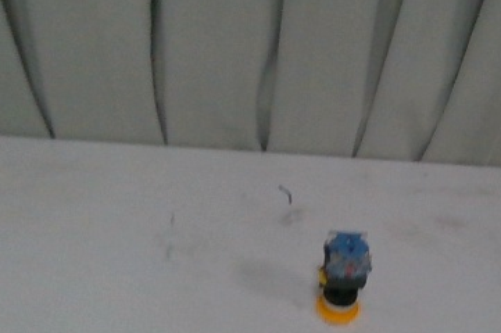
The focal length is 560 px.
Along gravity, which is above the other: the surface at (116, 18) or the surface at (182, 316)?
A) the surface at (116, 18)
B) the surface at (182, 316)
A
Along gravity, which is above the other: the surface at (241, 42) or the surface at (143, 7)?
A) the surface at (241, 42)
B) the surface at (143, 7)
B
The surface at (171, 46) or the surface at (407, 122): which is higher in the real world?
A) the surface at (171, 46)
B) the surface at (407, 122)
A
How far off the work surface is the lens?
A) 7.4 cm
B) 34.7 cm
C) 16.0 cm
B
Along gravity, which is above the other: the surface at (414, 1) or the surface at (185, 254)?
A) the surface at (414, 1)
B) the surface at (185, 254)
A
